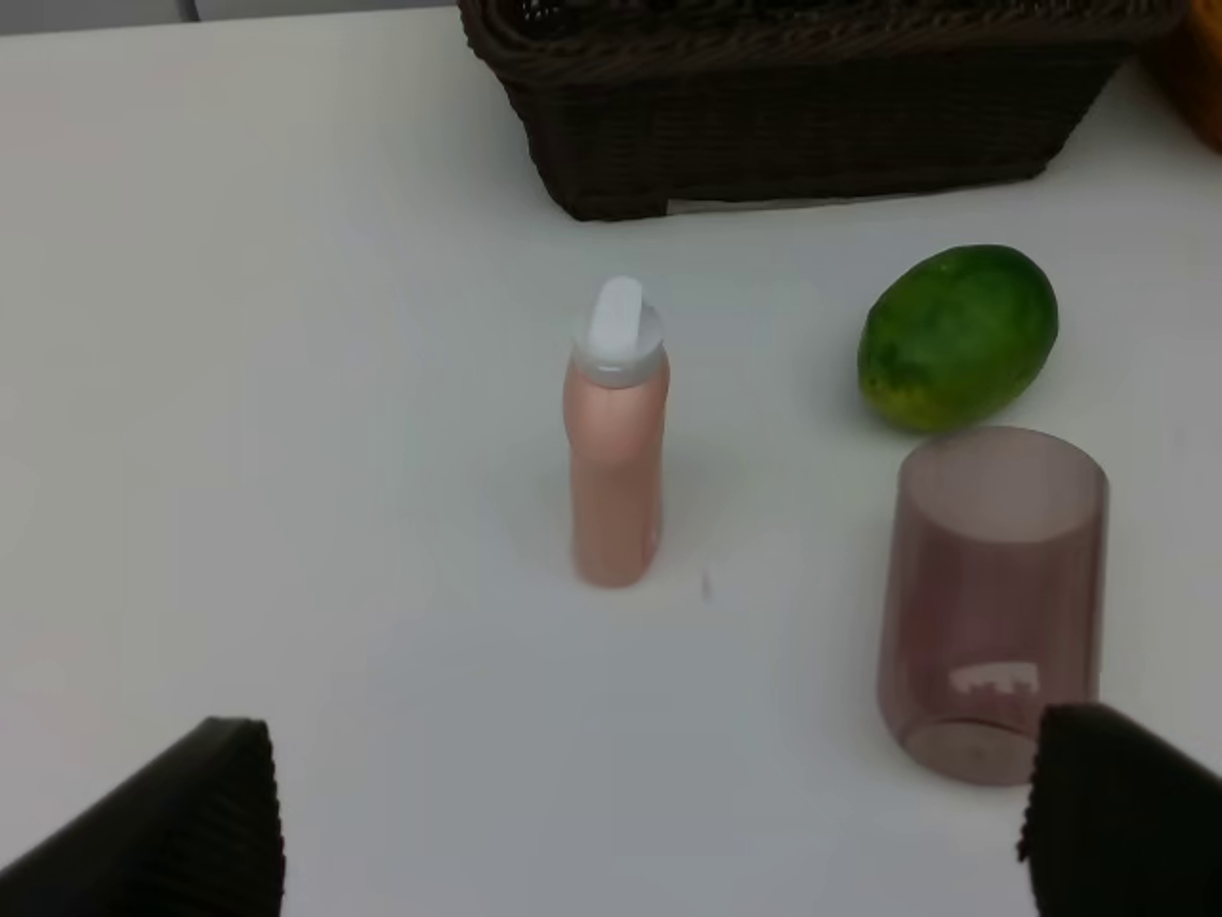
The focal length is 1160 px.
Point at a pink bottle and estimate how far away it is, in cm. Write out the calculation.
Position in the image: (615, 449)
Edge pixels: (568, 432), (663, 432)
Size in pixels = 663 - 568 = 95 px
Real size: about 3.0 cm
Distance = focal length * real size / size in pixels = 1160 * 3.0 / 95 = 36.6 cm
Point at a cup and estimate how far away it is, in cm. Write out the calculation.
Position in the image: (990, 602)
Edge pixels: (979, 783), (1011, 426)
Size in pixels = sqrt((1011 - 979)^2 + (783 - 426)^2) = 358 px
Real size: about 11.0 cm
Distance = focal length * real size / size in pixels = 1160 * 11.0 / 358 = 35.6 cm
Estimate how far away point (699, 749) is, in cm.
37.2
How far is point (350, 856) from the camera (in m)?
0.355
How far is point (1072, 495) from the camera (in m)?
0.353
